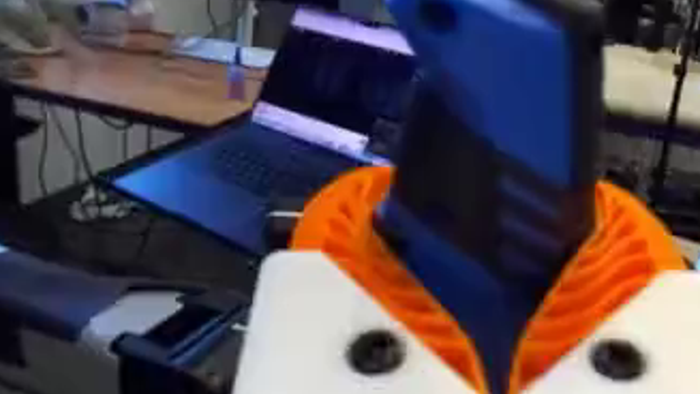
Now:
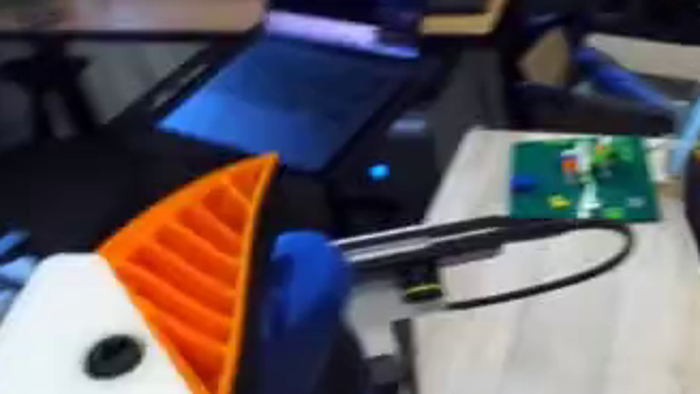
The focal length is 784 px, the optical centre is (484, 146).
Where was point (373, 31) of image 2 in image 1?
[361, 140]
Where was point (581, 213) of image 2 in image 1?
hidden
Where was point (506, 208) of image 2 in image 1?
hidden
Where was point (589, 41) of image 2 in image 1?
hidden
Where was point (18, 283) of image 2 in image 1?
out of view
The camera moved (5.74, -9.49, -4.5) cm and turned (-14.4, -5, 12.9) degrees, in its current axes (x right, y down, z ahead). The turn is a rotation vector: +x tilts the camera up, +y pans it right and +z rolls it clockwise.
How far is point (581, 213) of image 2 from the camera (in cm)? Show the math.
In image 1: hidden, so can't triangulate
Depth by eye: about 82.9 cm
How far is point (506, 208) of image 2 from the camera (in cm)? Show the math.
In image 1: hidden, so can't triangulate
Depth by eye: about 85.3 cm
